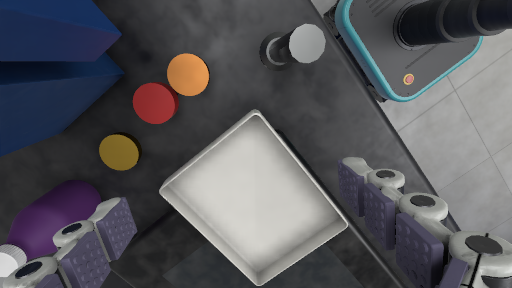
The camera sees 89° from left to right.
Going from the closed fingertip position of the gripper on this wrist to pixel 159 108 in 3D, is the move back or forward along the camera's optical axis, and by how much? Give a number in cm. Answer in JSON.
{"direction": "forward", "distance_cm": 30.5}

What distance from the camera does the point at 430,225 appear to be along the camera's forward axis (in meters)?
0.084

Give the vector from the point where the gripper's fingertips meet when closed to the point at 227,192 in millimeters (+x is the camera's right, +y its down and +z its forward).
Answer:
(-43, 63, 350)

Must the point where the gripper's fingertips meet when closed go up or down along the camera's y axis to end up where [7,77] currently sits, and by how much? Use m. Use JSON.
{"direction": "up", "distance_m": 0.088}

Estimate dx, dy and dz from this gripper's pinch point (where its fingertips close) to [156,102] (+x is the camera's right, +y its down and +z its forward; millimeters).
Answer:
(-158, -100, 301)

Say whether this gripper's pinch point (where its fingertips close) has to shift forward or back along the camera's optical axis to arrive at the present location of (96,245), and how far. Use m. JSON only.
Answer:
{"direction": "back", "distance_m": 0.034}

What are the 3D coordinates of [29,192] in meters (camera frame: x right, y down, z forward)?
(-0.446, 0.095, 0.516)

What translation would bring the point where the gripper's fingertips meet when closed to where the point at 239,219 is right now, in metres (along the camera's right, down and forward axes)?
(-0.021, 0.120, 0.369)

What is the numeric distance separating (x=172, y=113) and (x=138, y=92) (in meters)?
0.064

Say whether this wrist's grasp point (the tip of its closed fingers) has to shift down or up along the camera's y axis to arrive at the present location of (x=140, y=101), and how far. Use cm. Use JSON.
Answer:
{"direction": "up", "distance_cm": 10.1}

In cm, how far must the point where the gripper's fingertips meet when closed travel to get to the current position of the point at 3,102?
25.7

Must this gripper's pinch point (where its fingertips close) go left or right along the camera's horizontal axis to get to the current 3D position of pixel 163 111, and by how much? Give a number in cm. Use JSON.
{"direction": "left", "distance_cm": 14.8}

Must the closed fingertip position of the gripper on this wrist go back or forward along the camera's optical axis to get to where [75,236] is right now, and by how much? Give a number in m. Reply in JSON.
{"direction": "back", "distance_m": 0.036}

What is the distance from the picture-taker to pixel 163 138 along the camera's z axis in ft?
1.634

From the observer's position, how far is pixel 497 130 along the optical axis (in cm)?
151.8

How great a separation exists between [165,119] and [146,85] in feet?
0.208

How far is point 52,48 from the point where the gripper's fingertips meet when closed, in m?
0.219

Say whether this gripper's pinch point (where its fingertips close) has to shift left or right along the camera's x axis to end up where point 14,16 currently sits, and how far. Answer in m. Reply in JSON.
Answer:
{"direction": "left", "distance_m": 0.144}

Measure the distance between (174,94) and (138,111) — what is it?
6.7 cm

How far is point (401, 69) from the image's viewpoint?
1.148 meters
